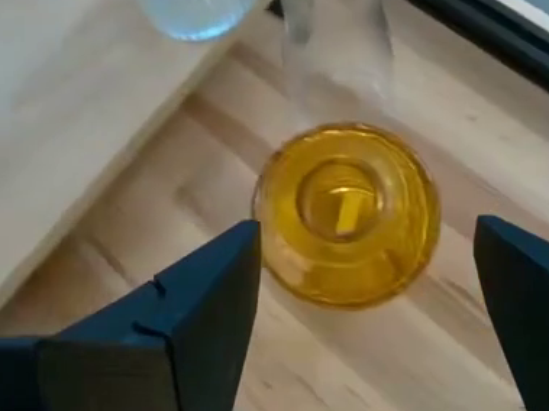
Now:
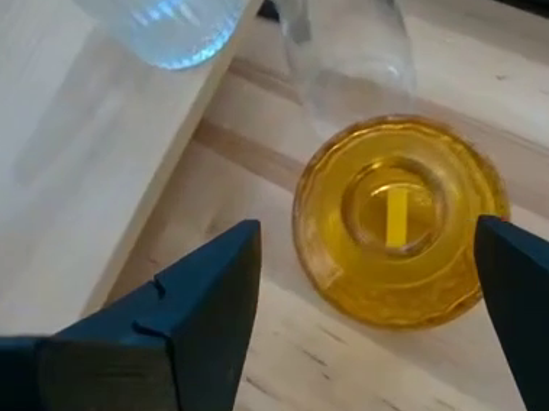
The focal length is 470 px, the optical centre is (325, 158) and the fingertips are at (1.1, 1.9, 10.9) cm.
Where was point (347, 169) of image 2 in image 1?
[309, 159]
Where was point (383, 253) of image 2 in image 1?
[324, 238]
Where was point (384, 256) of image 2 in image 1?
[325, 240]
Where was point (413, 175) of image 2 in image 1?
[364, 177]
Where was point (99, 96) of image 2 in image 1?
[105, 47]
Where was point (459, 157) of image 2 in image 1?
[409, 172]
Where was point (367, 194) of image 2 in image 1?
[322, 185]
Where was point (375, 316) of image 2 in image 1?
[307, 291]
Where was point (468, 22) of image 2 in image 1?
[454, 63]
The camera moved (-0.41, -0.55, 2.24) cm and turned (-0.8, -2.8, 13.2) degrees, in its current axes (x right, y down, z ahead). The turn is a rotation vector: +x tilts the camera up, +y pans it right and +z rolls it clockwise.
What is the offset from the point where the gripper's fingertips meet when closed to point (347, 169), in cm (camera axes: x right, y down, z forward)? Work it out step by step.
In image 1: (309, 159)
Lens distortion: small
Without the rotation = (309, 159) rotated by (0.8, 2.8, -13.2) degrees = (332, 153)
Parallax in y = 153 - 169 = -16 px
Pixels from centre = 153 - 158 = -5 px
Depth = (focal length * move down - pixels from centre * move ahead) / parallax = (470 * (-0.55) - (-5) * 2.24) / (-16) = (-258.5 - (-11.2)) / (-16) = -247.3 / (-16) = 15.5 cm
Right of the camera = (x - centre x) * depth / focal length = (347 - 325) * 15.5 / 470 = 0.7 cm
Down from the camera = (y - centre y) * depth / focal length = (169 - 158) * 15.5 / 470 = 0.4 cm
Offset = (right, down, depth) - fingertips = (0.7, 0.4, 15.5) - (1.1, 1.9, 10.9) = (-0.4, -1.5, 4.6) cm
Would closing now pinch that exact spot? no
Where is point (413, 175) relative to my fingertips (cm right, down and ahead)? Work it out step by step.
In image 1: (364, 177)
Lens distortion: small
Without the rotation = (364, 177) rotated by (0.8, 2.8, -13.2) degrees = (390, 158)
Parallax in x = 390 - 413 = -23 px
Pixels from centre = 390 - 325 = 65 px
Depth = (focal length * move right - pixels from centre * move ahead) / parallax = (470 * (-0.41) - 65 * 2.24) / (-23) = (-192.7 - 145.6) / (-23) = -338.3 / (-23) = 14.7 cm
Right of the camera = (x - centre x) * depth / focal length = (413 - 325) * 14.7 / 470 = 2.8 cm
Down from the camera = (y - centre y) * depth / focal length = (175 - 158) * 14.7 / 470 = 0.5 cm
Offset = (right, down, depth) - fingertips = (2.8, 0.5, 14.7) - (1.1, 1.9, 10.9) = (1.7, -1.4, 3.8) cm
Would closing now pinch that exact spot? no
